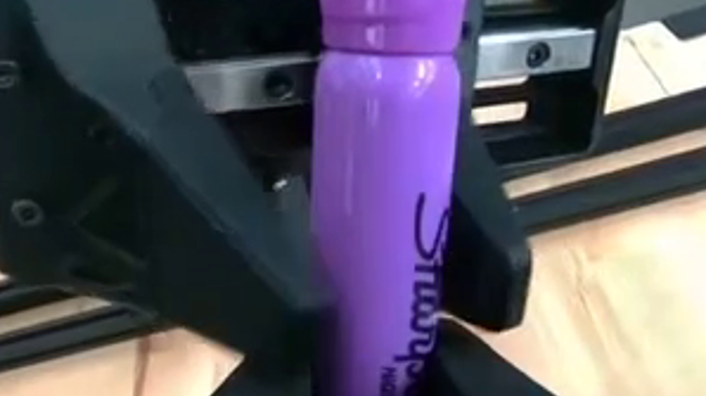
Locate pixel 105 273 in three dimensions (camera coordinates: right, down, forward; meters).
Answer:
(-0.041, 0.013, 0.125)

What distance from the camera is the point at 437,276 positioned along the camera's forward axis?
0.093m

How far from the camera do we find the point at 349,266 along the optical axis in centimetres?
9.0

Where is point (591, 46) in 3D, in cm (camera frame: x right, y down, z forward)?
(5.4, -3.4, 18.1)

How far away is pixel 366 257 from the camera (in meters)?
0.090

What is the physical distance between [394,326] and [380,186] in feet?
0.055

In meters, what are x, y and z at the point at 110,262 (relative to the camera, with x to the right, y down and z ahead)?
(-0.040, 0.010, 0.123)

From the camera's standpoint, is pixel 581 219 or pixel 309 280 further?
pixel 581 219

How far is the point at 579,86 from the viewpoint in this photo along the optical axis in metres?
0.188

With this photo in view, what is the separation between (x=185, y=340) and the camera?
0.519 meters

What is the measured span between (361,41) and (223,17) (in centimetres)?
7.5

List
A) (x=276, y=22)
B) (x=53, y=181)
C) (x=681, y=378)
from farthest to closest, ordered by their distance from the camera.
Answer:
1. (x=681, y=378)
2. (x=276, y=22)
3. (x=53, y=181)

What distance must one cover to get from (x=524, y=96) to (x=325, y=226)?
0.118 metres

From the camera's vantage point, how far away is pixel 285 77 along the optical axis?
6.21 inches

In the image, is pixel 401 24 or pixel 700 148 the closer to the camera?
pixel 401 24

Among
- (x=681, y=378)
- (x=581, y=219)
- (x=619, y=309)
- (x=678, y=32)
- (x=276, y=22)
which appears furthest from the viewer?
(x=678, y=32)

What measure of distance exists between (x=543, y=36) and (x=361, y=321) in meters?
0.105

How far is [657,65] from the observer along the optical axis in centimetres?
60.4

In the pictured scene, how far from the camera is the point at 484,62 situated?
173 millimetres

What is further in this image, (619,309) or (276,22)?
(619,309)

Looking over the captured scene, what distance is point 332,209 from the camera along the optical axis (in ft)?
0.296

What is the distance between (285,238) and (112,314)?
476mm

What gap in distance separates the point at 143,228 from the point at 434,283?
1.72 inches
